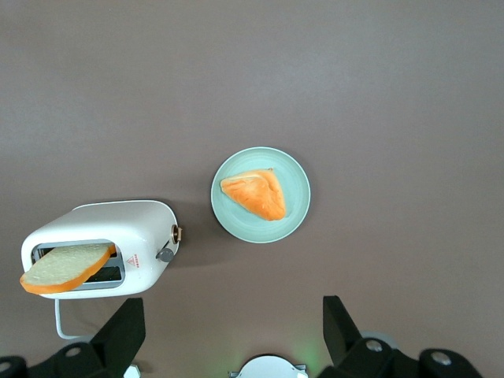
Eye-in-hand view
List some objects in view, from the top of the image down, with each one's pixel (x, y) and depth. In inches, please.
- bread slice: [260, 192], 23.0 in
- light green plate: [245, 226], 24.9 in
- white toaster: [146, 235], 19.6 in
- bread slice: [64, 268], 17.7 in

